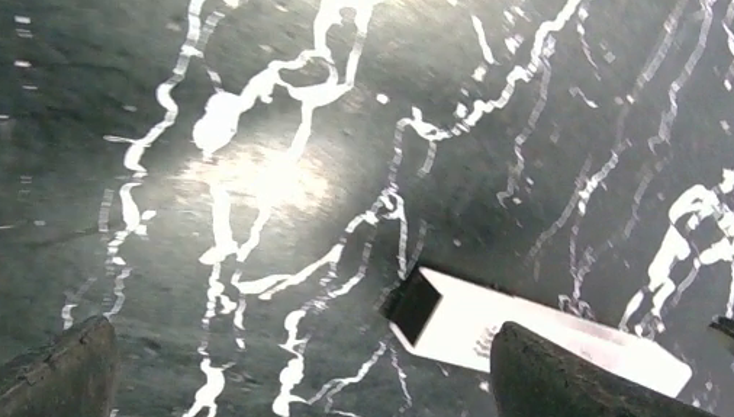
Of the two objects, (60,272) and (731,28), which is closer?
(60,272)

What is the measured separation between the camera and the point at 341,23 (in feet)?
0.69

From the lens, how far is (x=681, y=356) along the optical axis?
339 millimetres

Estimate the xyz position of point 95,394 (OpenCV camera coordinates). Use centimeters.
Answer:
(-5.9, 4.0, 12.9)

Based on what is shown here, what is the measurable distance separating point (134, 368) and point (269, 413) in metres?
0.06

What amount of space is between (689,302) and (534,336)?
0.748 ft

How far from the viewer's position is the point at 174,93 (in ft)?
0.65

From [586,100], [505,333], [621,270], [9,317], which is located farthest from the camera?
[621,270]

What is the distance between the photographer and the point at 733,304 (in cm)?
33.6

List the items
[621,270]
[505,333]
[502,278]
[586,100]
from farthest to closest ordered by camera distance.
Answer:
1. [621,270]
2. [502,278]
3. [586,100]
4. [505,333]

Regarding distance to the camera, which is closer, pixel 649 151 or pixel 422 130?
pixel 422 130

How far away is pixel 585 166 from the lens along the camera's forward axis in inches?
10.55

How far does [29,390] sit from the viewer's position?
98 mm

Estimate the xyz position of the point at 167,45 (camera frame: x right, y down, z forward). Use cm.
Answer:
(-6.2, -5.0, 19.3)

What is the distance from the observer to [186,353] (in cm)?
23.6

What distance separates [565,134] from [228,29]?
0.14 m

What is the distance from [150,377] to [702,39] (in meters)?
0.26

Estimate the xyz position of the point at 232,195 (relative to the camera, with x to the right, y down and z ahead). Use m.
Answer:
(-0.048, -0.004, 0.219)

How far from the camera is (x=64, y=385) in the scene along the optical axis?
11.3 cm

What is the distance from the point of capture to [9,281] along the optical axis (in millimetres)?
202

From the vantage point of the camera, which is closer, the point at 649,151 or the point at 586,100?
the point at 586,100

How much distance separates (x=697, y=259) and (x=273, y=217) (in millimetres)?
212

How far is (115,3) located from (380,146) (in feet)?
0.33
